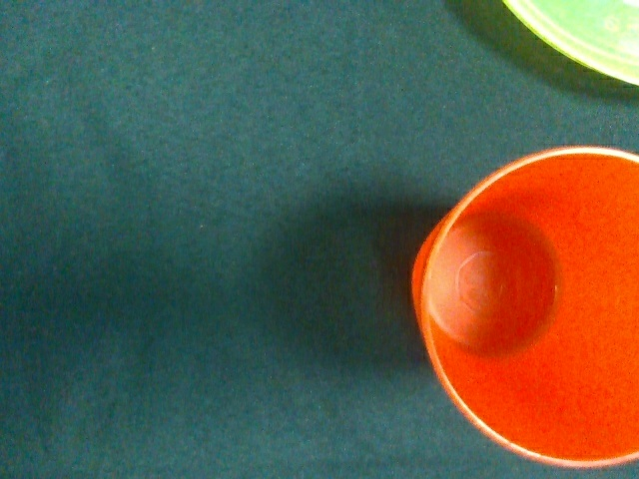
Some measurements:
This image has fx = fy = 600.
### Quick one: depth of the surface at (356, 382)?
Approx. 23.0 cm.

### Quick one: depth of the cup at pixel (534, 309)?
Approx. 22.9 cm.

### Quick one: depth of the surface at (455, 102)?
Approx. 23.0 cm.

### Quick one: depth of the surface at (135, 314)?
Approx. 23.0 cm.

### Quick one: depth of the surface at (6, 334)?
Approx. 23.0 cm.

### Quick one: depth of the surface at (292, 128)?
Approx. 23.1 cm.

